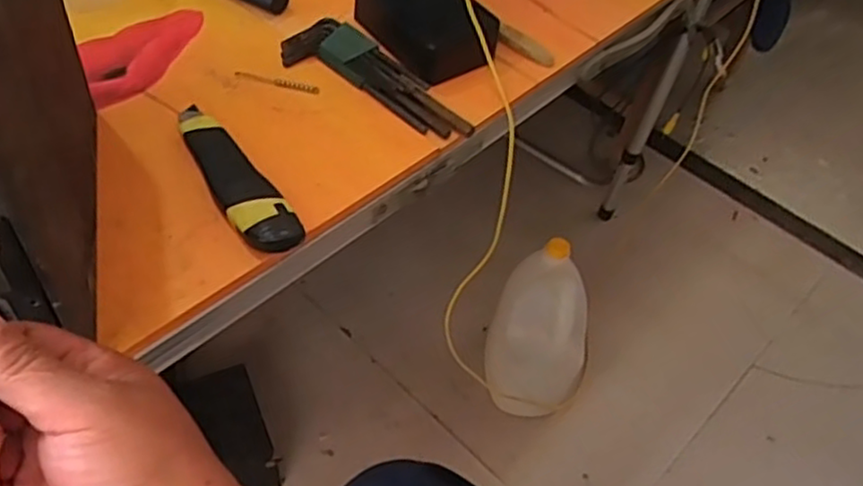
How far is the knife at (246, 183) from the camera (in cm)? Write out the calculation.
Edge pixels: (180, 113), (288, 250)
Physical size parallel to the image plane ≈ 12.4 cm
Size in the image = √((288 − 180)² + (250 − 113)²) = 174 px
Focal length ≈ 700 px
Depth = focal length × physical size ÷ size in the image = 700 × 12.4 ÷ 174 = 49.9 cm
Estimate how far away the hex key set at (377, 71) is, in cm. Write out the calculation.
Edge pixels: (286, 38), (474, 129)
Physical size parallel to the image plane ≈ 17.0 cm
Size in the image = √((474 − 286)² + (129 − 38)²) = 209 px
Depth = focal length × physical size ÷ size in the image = 700 × 17.0 ÷ 209 = 56.9 cm
